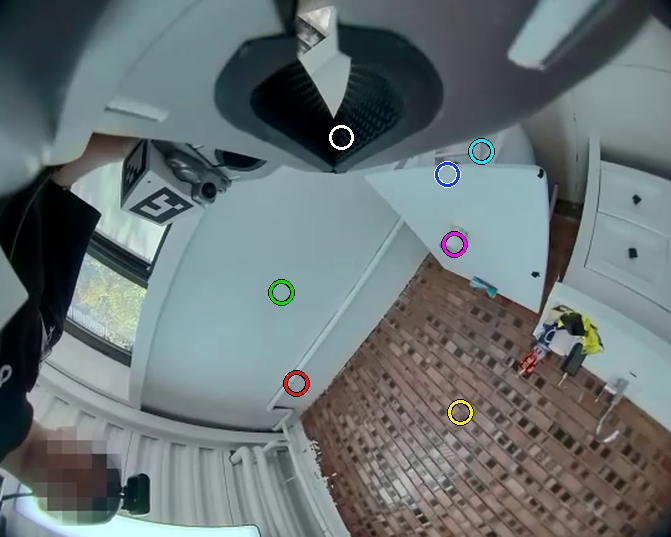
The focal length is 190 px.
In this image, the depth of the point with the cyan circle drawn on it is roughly 38 centimeters.
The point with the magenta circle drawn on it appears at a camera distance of 53 centimeters.
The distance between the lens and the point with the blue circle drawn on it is 37 centimeters.
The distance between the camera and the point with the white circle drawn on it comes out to 9 centimeters.
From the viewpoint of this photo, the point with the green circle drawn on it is 97 centimeters away.
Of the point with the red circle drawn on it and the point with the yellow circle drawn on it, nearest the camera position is the point with the yellow circle drawn on it.
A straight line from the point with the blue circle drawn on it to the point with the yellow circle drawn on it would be 109 centimeters long.
